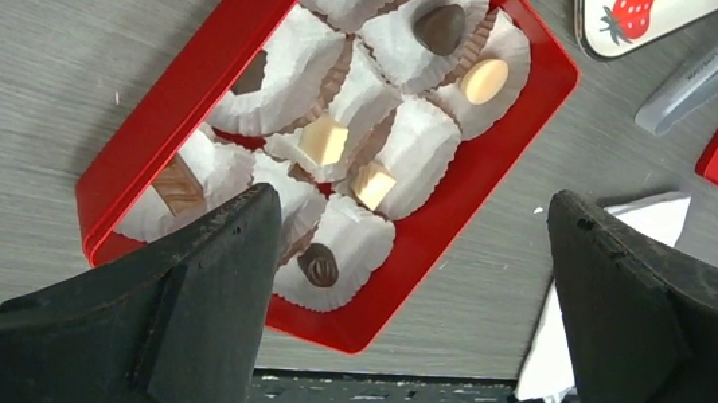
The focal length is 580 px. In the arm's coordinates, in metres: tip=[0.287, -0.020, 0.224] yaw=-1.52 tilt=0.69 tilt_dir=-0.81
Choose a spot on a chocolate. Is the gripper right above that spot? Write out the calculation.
Chocolate: at (440, 26)
Spot straight below the gripper: (225, 29)
Offset right in the picture ≈ 0.134 m
Offset up in the picture ≈ -0.022 m
Picture right, in the arm's axes = (cos(yaw), sin(yaw)) = (cos(-1.52), sin(-1.52)) = (0.051, -0.999)
Picture up, in the arm's axes = (-sin(yaw), cos(yaw)) = (0.999, 0.051)
Move = offset right × picture right + offset up × picture up = 0.134 × (0.051, -0.999) + (-0.022) × (0.999, 0.051) = (-0.015, -0.135) m
New position = tip + move = (0.287, -0.020) + (-0.015, -0.135) = (0.272, -0.155) m
Length of the move = √((-0.015)² + (-0.135)²) = 0.136 m
Lined up (within 0.02 m)? 0.136 ≥ 0.02, so no
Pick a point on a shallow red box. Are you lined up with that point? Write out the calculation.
Shallow red box: at (178, 102)
Spot straight below the gripper: (225, 29)
Offset right in the picture ≈ -0.029 m
Offset up in the picture ≈ -0.032 m
Picture right, in the arm's axes = (cos(yaw), sin(yaw)) = (cos(-1.52), sin(-1.52)) = (0.051, -0.999)
Picture up, in the arm's axes = (-sin(yaw), cos(yaw)) = (0.999, 0.051)
Move = offset right × picture right + offset up × picture up = -0.029 × (0.051, -0.999) + (-0.032) × (0.999, 0.051) = (-0.033, 0.027) m
New position = tip + move = (0.287, -0.020) + (-0.033, 0.027) = (0.254, 0.007) m
Length of the move = √((-0.033)² + 0.027²) = 0.043 m
Lined up (within 0.02 m)? 0.043 ≥ 0.02, so no
